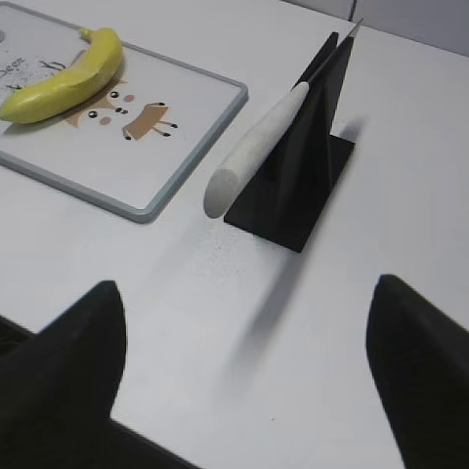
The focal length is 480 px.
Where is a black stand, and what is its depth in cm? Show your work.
Location: (279, 205)
Edge pixels: (262, 236), (343, 79)
Size in the image = √((343 − 262)² + (236 − 79)²) = 177 px
Actual size ≈ 16.5 cm
Depth = focal length × actual size ÷ size in the image = 480 × 16.5 ÷ 177 = 44.7 cm
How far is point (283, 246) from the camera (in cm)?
42.7
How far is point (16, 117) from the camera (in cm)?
47.0
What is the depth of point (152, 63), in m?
0.570
